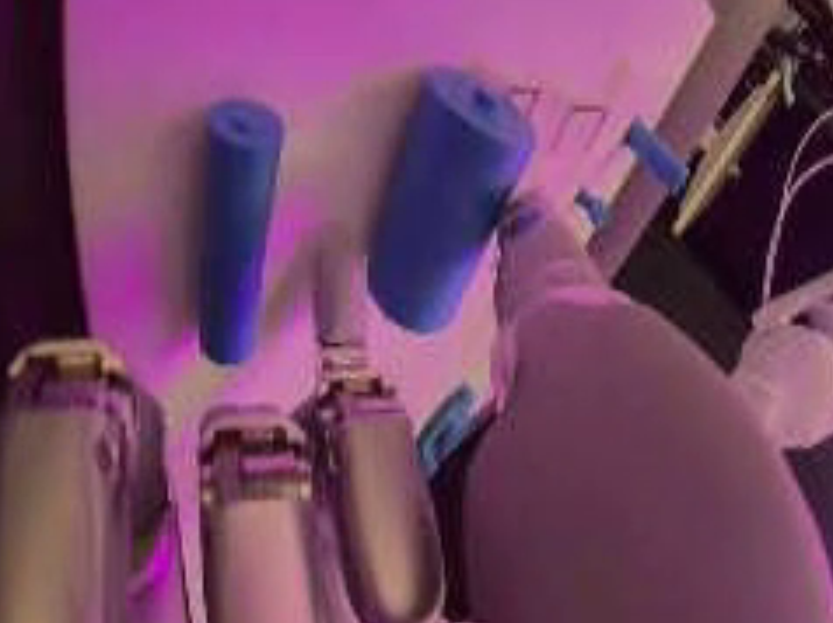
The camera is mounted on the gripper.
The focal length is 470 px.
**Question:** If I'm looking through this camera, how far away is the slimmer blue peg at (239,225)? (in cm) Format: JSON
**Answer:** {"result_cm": 8.2}

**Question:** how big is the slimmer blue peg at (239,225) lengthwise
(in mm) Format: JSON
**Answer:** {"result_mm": 47}

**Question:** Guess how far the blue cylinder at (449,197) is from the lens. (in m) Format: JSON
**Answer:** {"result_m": 0.122}

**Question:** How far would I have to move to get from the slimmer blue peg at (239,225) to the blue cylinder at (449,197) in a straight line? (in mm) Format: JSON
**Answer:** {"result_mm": 58}

